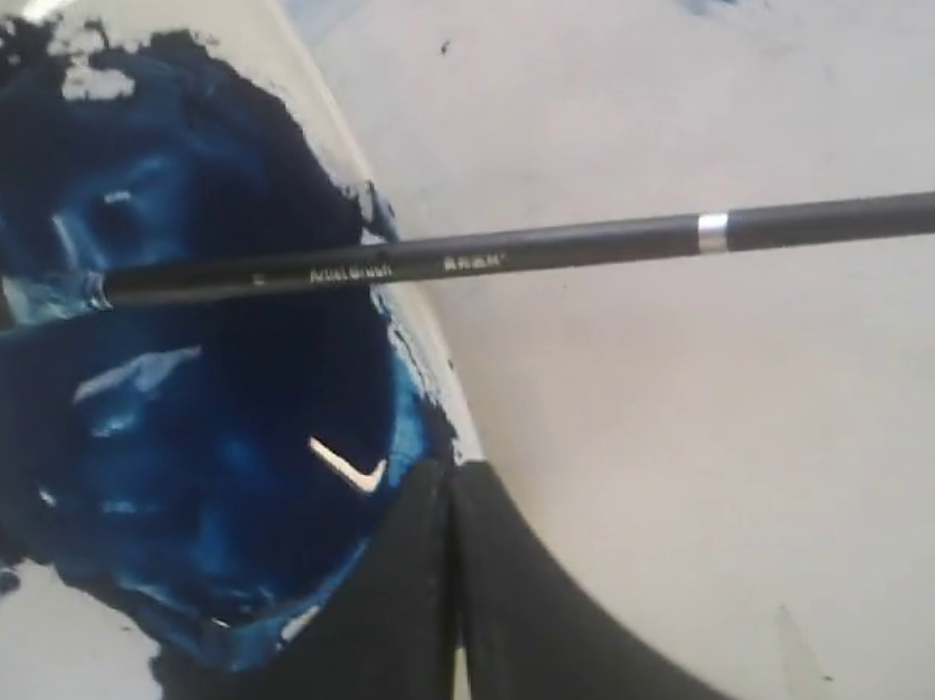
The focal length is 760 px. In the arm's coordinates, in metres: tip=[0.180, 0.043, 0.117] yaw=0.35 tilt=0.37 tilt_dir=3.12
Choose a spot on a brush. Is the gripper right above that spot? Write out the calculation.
Brush: at (485, 256)
Where the gripper would land: (567, 356)
Gap right in the picture ≈ -0.018 m
Gap up in the picture ≈ 0.031 m
Picture right, in the arm's axes = (cos(yaw), sin(yaw)) = (cos(0.35), sin(0.35)) = (0.939, 0.343)
Picture up, in the arm's axes = (-sin(yaw), cos(yaw)) = (-0.343, 0.939)
Move = gap right · picture right + gap up · picture up = -0.018 · (0.939, 0.343) + 0.031 · (-0.343, 0.939) = (-0.028, 0.023) m
Goal = tip + move = (0.180, 0.043) + (-0.028, 0.023) = (0.152, 0.066) m
Distance to move = √((-0.028)² + 0.023²) = 0.036 m
Lined up (within 0.02 m)? 0.036 ≥ 0.02, so no
